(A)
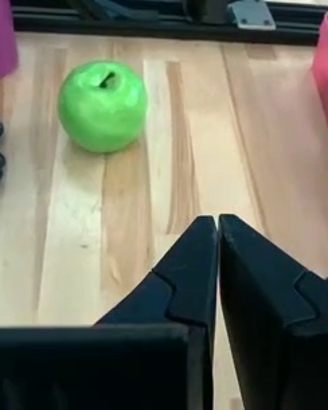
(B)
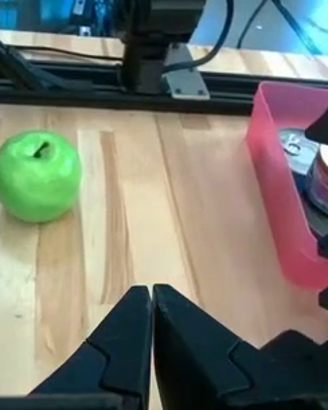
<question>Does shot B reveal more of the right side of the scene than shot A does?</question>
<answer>Yes.</answer>
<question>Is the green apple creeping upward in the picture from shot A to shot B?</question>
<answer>No.</answer>
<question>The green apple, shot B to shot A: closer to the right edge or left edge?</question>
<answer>Right edge.</answer>
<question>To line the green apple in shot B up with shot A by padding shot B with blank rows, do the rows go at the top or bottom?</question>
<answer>Bottom.</answer>
